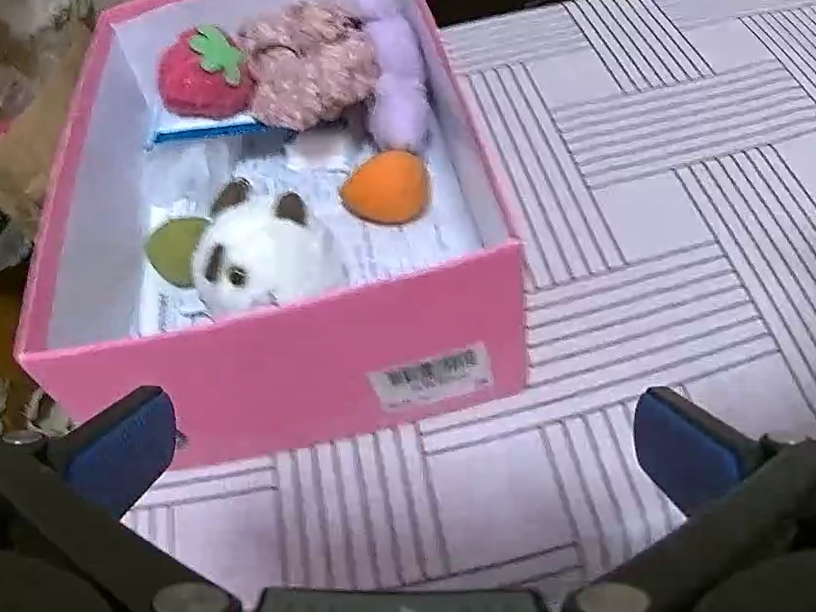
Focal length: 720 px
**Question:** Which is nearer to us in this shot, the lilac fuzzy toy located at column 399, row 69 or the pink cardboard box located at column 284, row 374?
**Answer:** the pink cardboard box

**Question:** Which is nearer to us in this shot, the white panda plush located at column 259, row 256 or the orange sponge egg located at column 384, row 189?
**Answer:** the white panda plush

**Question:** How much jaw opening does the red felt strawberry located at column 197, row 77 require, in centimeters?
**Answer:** 6 cm

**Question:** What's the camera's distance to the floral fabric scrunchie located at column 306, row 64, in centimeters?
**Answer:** 41 cm

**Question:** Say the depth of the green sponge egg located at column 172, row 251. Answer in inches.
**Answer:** 16 in

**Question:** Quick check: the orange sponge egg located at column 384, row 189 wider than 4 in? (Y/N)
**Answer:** N

